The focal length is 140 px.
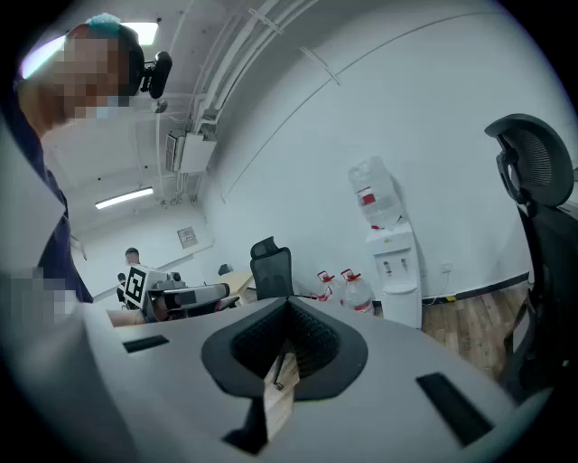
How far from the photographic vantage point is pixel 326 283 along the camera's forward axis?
4.193ft

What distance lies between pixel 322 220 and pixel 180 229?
411.1 cm

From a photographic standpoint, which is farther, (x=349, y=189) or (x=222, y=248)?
(x=222, y=248)

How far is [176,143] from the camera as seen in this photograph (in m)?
1.49

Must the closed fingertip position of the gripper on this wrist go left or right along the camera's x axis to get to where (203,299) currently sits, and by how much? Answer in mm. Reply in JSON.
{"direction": "left", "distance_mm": 121}

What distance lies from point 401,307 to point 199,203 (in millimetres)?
5088

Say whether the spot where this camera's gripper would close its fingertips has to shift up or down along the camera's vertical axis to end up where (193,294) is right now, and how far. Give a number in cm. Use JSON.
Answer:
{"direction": "down", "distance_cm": 4.1}

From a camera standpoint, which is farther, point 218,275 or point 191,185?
point 218,275

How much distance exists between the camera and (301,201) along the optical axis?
4.687 ft

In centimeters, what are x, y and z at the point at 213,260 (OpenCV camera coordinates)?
(-234.5, 93.2, 389.2)

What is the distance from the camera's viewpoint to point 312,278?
169.0 centimetres

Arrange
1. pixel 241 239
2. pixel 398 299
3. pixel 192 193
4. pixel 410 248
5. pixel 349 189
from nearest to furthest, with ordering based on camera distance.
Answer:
pixel 410 248 < pixel 398 299 < pixel 349 189 < pixel 241 239 < pixel 192 193

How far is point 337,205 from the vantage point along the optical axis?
1186 millimetres

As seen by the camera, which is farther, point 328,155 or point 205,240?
point 205,240

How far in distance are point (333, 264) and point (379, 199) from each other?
882mm

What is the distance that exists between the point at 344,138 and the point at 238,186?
1741 mm

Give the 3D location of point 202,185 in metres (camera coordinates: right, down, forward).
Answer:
(-2.288, -1.208, 3.181)

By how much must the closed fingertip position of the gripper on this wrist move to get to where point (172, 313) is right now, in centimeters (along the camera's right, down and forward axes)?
(-18.2, 8.0, 5.3)

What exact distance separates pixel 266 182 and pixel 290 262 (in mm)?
1063

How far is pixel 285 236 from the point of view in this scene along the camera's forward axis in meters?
1.76

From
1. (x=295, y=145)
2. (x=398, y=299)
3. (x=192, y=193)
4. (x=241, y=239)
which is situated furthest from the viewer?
(x=192, y=193)

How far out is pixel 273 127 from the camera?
52.12 inches

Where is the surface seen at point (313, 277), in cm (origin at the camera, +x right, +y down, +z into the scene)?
(32.0, 58.4, 165.8)

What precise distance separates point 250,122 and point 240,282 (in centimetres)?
203.7

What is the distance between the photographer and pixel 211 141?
1.82 meters

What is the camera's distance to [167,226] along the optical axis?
10.373 ft

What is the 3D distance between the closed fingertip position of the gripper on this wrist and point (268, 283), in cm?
125.7
